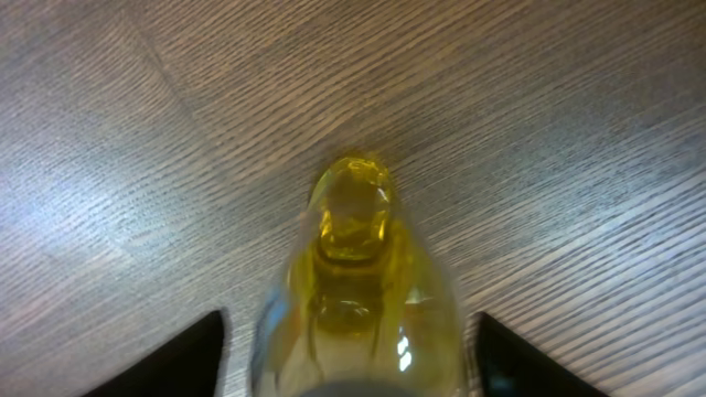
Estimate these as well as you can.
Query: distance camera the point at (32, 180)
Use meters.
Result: roughly 0.188 meters
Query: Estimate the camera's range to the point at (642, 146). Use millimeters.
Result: roughly 188 millimeters
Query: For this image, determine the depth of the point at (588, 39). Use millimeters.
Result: roughly 175 millimeters
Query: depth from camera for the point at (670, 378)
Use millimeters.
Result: roughly 223 millimeters
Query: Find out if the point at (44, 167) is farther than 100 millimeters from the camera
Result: yes
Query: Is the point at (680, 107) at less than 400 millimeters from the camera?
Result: yes
